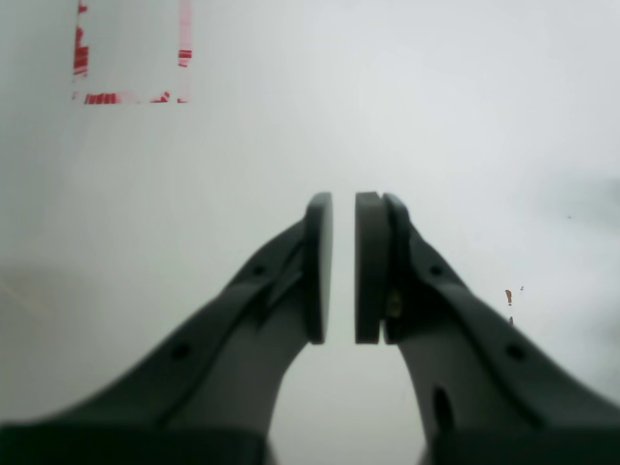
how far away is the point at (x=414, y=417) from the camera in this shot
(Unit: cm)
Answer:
I'd say 21.4 centimetres.
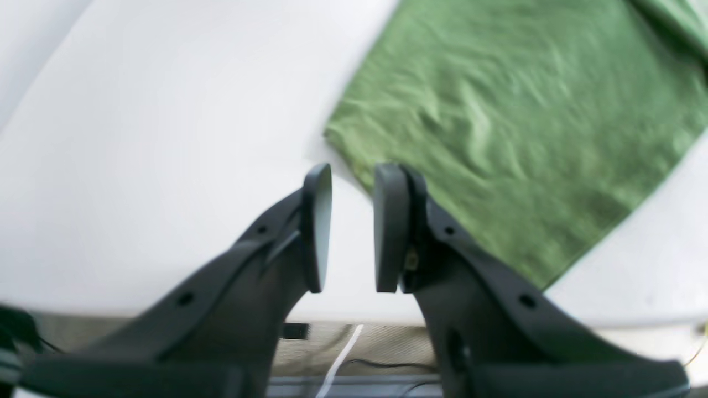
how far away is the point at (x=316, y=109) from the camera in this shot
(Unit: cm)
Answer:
I'd say 24.4 centimetres.
